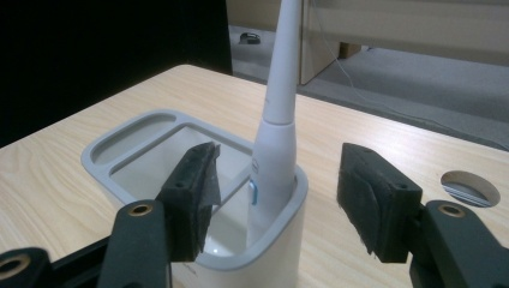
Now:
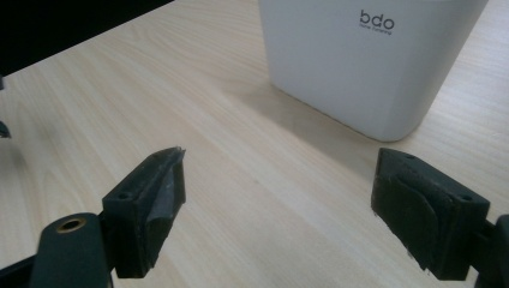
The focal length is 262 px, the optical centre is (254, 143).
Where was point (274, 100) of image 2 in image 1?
hidden
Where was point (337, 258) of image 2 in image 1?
out of view
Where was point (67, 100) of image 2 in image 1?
out of view
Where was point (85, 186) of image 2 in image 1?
out of view
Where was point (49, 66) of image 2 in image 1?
out of view
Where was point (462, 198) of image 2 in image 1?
on the gripper
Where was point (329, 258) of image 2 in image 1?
out of view
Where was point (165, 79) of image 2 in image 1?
[26, 235]
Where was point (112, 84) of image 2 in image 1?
out of view
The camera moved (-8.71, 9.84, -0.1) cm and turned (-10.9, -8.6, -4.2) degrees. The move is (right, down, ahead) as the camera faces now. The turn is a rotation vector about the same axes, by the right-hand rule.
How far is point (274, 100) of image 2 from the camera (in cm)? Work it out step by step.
In image 1: hidden, so can't triangulate
Estimated depth ≈ 25.8 cm
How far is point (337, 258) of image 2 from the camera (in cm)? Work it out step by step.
In image 1: out of view, so can't triangulate
Estimated depth ≈ 15.9 cm
